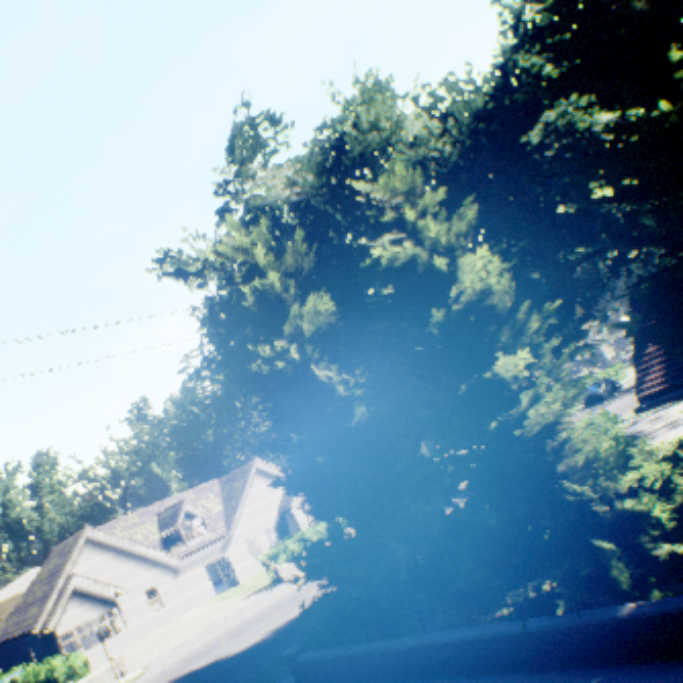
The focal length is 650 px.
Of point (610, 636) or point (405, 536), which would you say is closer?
point (610, 636)

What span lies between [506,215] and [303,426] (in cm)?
827

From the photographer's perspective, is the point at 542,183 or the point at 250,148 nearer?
the point at 542,183

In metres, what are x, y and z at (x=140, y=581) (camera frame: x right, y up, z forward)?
(-12.99, -15.57, 39.17)

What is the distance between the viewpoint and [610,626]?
10280mm

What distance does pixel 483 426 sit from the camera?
1163 centimetres

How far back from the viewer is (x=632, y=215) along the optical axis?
1896 centimetres

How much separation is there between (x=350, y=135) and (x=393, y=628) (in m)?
12.4

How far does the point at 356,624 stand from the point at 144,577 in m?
30.1

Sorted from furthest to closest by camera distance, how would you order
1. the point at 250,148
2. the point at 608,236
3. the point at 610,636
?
the point at 608,236 > the point at 250,148 > the point at 610,636

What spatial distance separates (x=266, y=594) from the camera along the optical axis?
33.0 m

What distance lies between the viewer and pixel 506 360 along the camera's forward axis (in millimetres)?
11866

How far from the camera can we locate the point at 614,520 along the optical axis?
442 inches

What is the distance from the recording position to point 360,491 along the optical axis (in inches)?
587

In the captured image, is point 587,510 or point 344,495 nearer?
point 587,510

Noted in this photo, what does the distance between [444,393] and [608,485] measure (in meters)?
3.14

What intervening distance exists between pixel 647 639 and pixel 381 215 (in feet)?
27.1

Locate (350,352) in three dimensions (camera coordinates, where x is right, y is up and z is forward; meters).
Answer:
(0.11, -0.36, 15.67)

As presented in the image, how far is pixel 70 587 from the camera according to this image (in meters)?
34.5

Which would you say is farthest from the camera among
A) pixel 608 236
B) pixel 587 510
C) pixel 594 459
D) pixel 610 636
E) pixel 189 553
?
pixel 189 553

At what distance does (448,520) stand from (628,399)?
41439mm

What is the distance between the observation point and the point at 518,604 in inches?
478

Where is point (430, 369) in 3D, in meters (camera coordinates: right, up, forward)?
(1.50, -0.58, 12.25)
